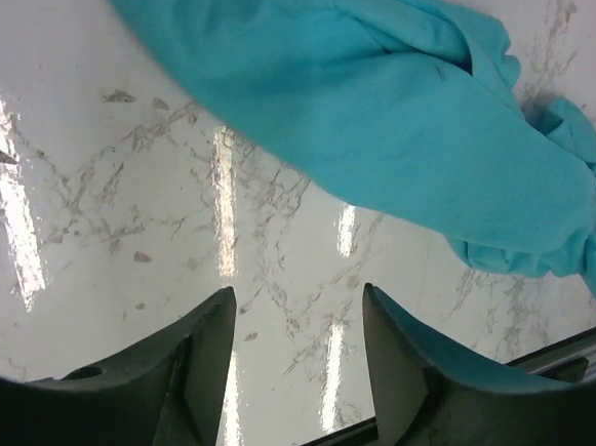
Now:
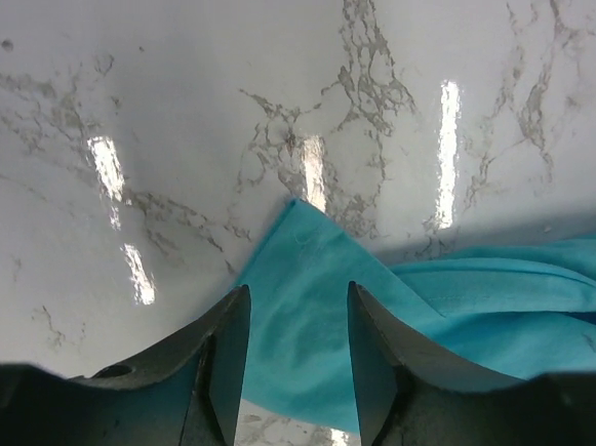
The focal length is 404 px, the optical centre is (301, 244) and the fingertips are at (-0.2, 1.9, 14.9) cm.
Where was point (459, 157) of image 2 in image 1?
out of view
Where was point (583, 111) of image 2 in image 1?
out of view
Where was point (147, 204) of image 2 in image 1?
out of view
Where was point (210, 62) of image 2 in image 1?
out of view
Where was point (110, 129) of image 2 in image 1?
out of view
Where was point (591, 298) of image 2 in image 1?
[440, 33]
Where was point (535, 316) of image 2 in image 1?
[399, 53]
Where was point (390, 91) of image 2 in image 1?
out of view
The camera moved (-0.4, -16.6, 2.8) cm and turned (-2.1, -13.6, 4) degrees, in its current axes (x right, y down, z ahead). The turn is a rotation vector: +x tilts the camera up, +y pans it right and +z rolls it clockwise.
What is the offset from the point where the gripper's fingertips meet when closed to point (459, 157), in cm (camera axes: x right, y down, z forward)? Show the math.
Match in image 1: out of view, so can't triangulate
Depth by eye ≈ 17.3 cm
Right of the camera = (x - centre x) * depth / focal length = (459 - 301) * 17.3 / 404 = 6.8 cm
Down from the camera = (y - centre y) * depth / focal length = (157 - 244) * 17.3 / 404 = -3.7 cm
From the fingertips = (right, down, depth) - fingertips = (6.8, -3.7, 17.3) - (-0.2, 1.9, 14.9) = (7.0, -5.6, 2.4) cm
If I closed now, would that point be between the fingertips? no
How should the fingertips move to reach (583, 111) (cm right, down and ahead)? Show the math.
Match in image 1: out of view, so can't triangulate
Depth by eye ≈ 18.2 cm
Right of the camera ≈ 12.9 cm
Down from the camera ≈ -6.1 cm
From the fingertips = (right, down, depth) - fingertips = (12.9, -6.1, 18.2) - (-0.2, 1.9, 14.9) = (13.1, -8.0, 3.3) cm
If I closed now, would that point be between the fingertips? no
